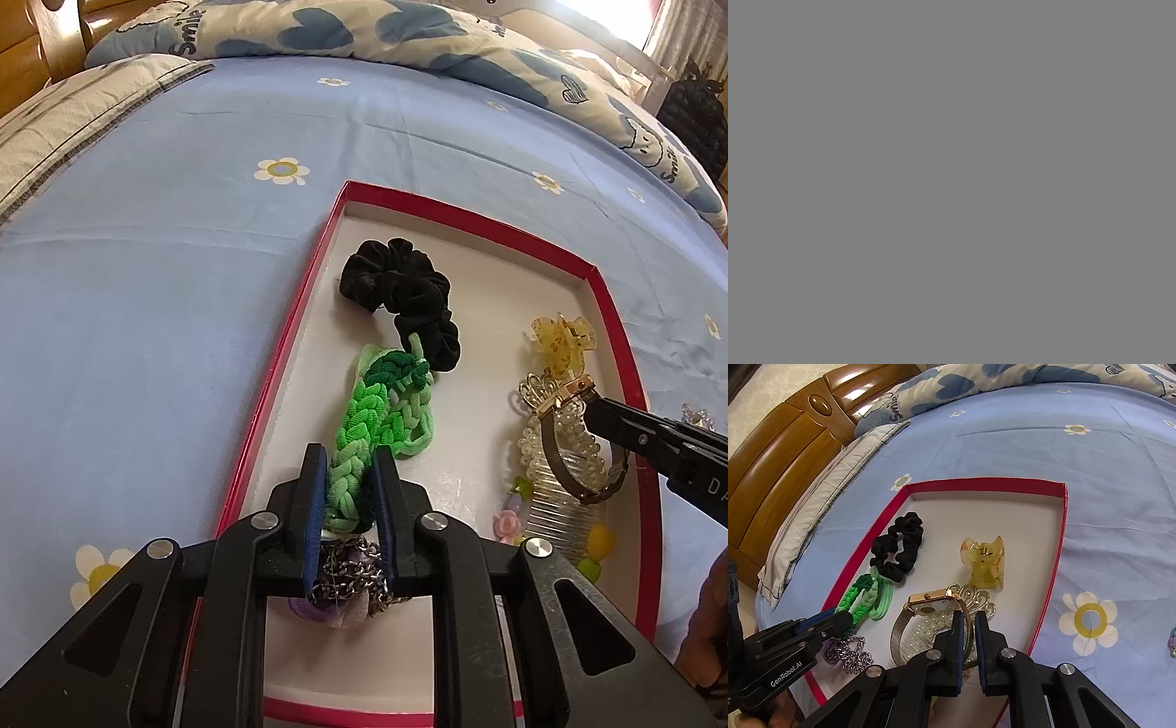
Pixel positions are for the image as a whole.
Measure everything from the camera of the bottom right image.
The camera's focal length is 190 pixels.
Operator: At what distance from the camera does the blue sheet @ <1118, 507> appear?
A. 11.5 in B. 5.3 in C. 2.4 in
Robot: B
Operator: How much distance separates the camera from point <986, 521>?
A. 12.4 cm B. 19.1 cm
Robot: B
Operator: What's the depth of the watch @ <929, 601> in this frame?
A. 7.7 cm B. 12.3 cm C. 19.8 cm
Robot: B
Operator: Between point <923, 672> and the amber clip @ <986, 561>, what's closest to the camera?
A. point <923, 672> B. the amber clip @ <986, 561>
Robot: A
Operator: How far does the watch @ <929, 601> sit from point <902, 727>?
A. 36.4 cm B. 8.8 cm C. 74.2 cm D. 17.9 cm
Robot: B
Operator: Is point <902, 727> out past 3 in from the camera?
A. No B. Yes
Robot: A
